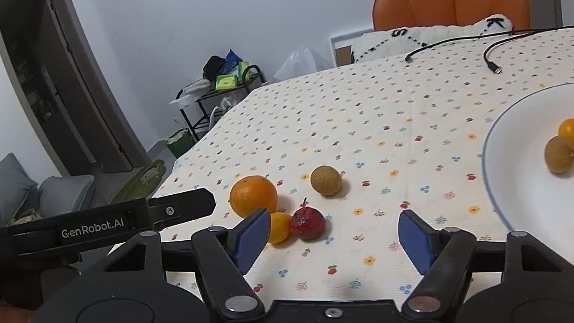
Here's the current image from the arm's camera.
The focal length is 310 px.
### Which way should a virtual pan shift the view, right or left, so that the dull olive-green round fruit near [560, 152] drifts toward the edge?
Left.

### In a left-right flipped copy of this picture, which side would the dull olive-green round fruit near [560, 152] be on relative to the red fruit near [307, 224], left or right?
Left.

